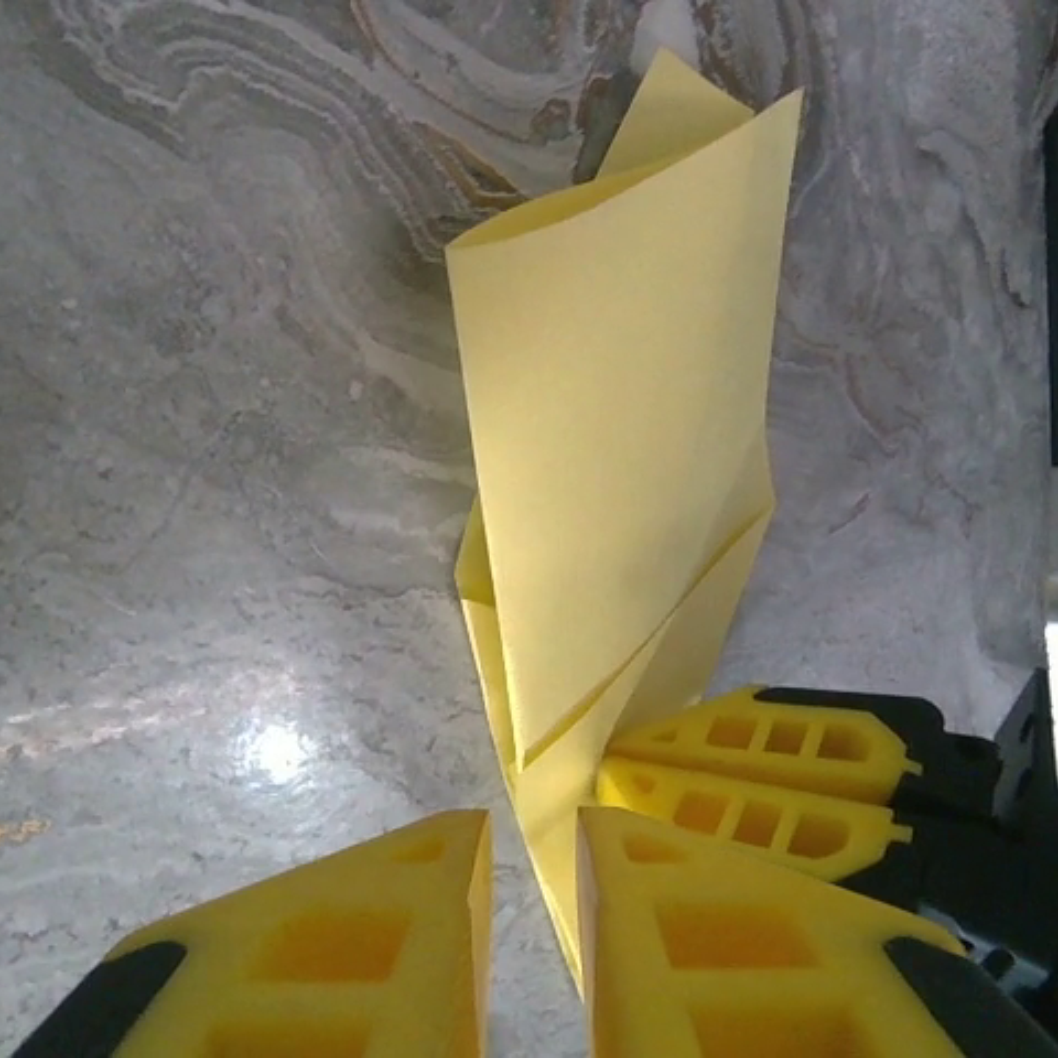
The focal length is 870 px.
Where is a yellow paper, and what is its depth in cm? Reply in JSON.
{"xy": [618, 298], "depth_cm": 14.7}
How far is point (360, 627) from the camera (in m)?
0.142
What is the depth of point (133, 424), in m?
0.108
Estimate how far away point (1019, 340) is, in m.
0.319
